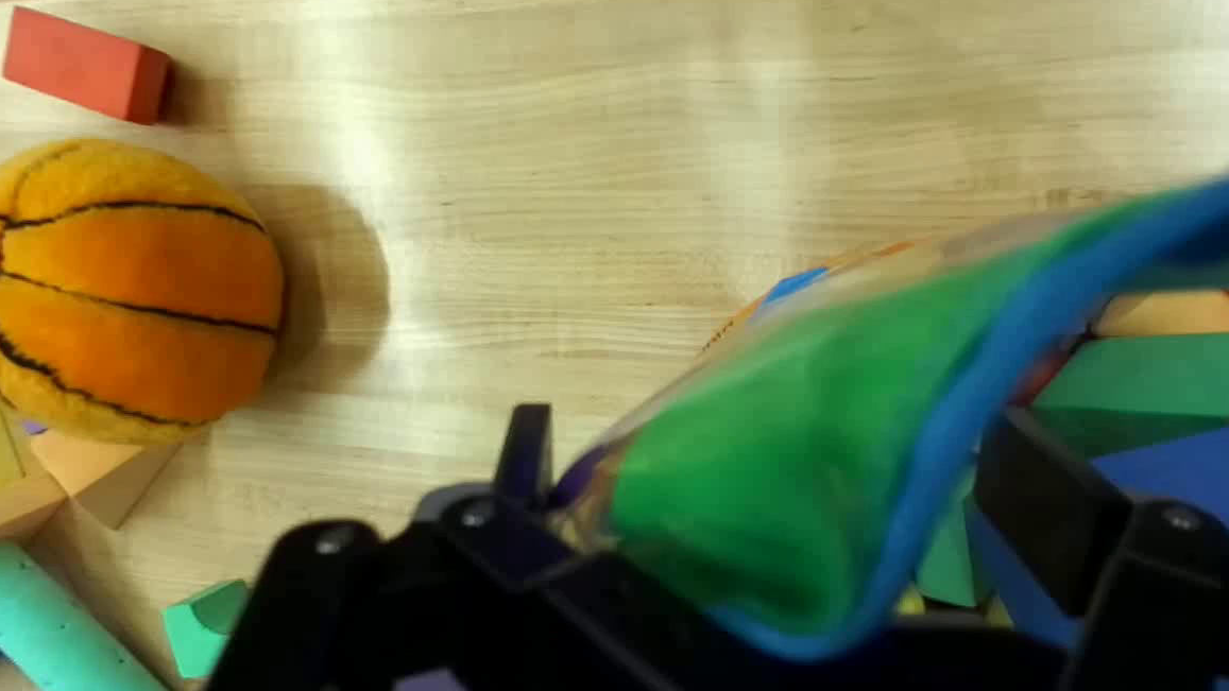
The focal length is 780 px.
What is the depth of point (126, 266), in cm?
30.3
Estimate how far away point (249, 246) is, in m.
0.341
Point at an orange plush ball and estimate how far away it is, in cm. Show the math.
Location: (116, 289)
Endpoints: (87, 437), (143, 146)
Size in the image = sqrt((143 - 87)^2 + (437 - 146)^2) = 296 px
Physical size ≈ 12.2 cm
Depth = focal length * physical size / size in the image = 780 * 12.2 / 296 = 32.1 cm
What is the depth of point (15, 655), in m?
0.403
